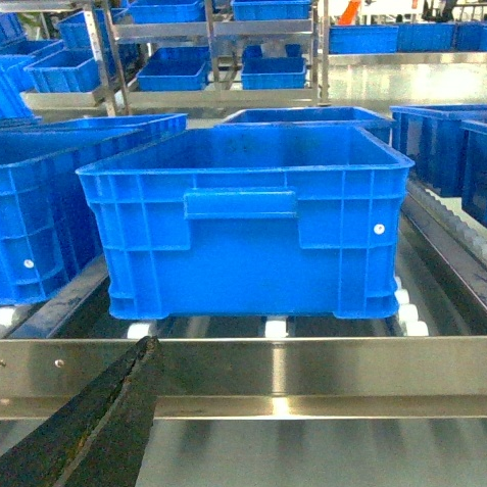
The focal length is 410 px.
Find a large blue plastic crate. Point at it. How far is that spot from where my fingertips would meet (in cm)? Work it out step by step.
Where the fingertips would meet: pixel (322, 346), depth ≈ 10.1 cm
Large blue plastic crate: pixel (225, 220), depth ≈ 38.8 cm
Ahead = object depth - fingertip depth = 38.8 - 10.1 = 28.7 cm
Right of the fingertips ≈ -6.7 cm
Down from the fingertips ≈ -5.6 cm
Distance = √(ahead² + right² + down²) = √(28.7² + (-6.7)² + (-5.6)²) = 30.0 cm
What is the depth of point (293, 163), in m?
0.79
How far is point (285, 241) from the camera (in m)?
0.40
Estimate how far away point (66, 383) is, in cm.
39.4
